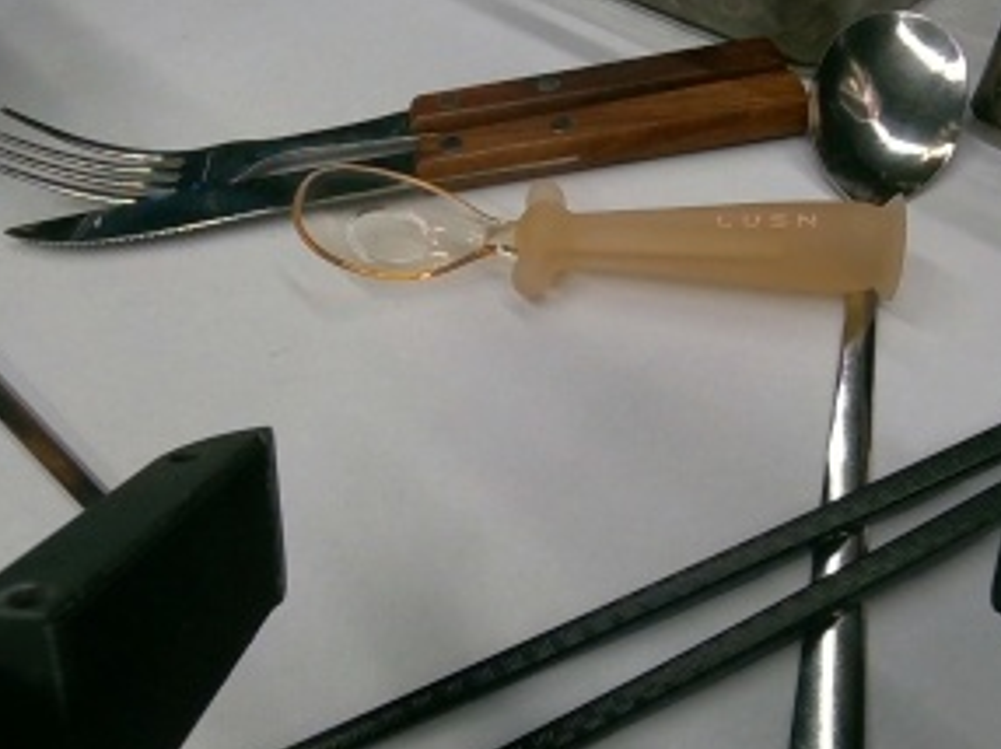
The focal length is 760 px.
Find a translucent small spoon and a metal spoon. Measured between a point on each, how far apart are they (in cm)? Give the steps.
Translucent small spoon: at (383, 222), depth ~ 18.3 cm
Metal spoon: at (890, 71), depth ~ 17.2 cm
Gap across the image ~ 12.2 cm
Depth gap = 18.3 - 17.2 = 1.1 cm
Straight-line distance = sqrt(gap across the image**2 + depth gap**2) = sqrt(12.2**2 + 1.1**2) = 12.2 cm
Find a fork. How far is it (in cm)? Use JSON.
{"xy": [491, 127], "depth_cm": 18.9}
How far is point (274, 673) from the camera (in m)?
0.12
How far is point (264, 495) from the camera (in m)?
0.08
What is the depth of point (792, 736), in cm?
11.0
